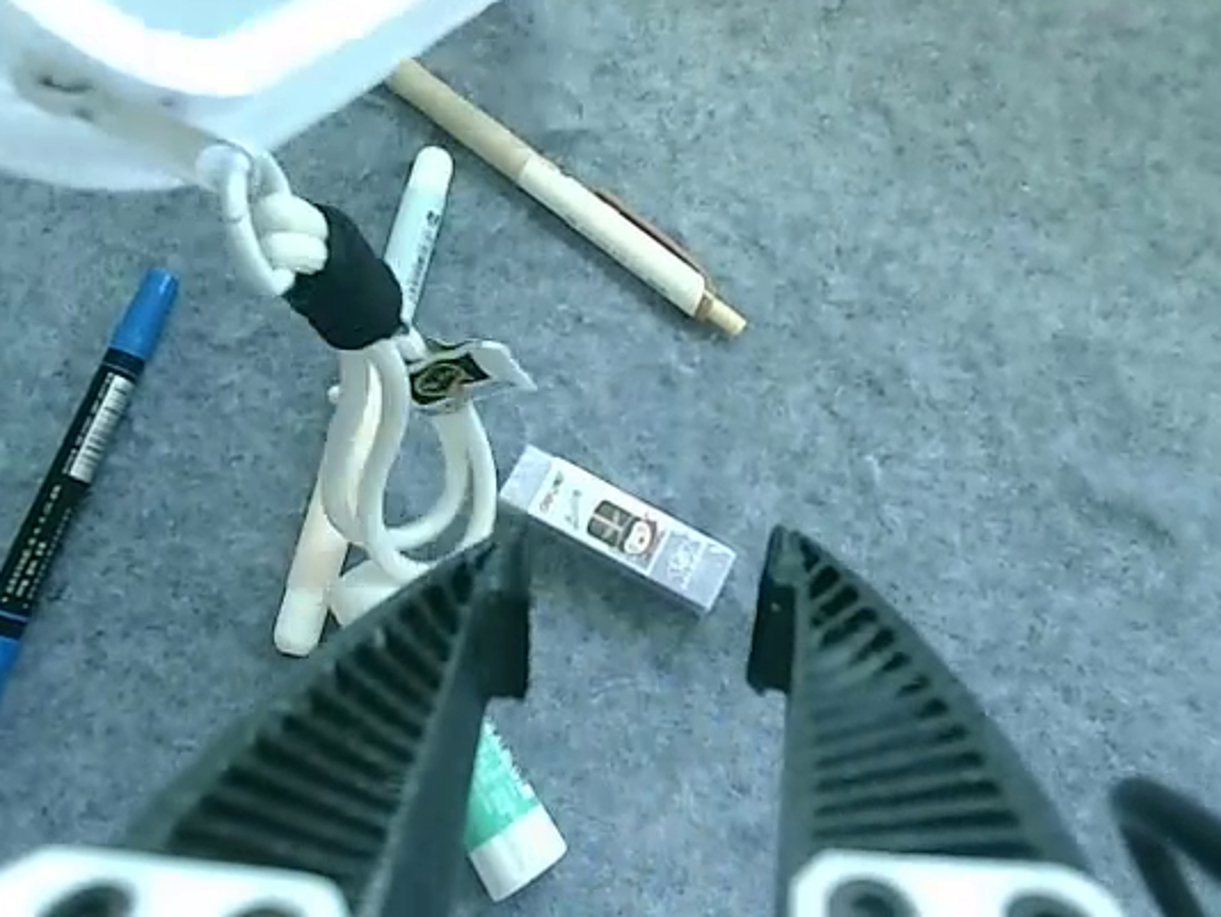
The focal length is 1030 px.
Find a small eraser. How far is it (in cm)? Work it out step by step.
Position in the image: (677, 561)
Endpoints: (513, 471), (722, 585)
Size in the image = √((722 - 513)² + (585 - 471)²) = 238 px
Physical size ≈ 5.9 cm
Depth = focal length × physical size / size in the image = 1030 × 5.9 / 238 = 25.5 cm
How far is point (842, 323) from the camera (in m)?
0.292
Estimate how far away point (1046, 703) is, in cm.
26.0
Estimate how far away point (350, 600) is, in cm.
24.7
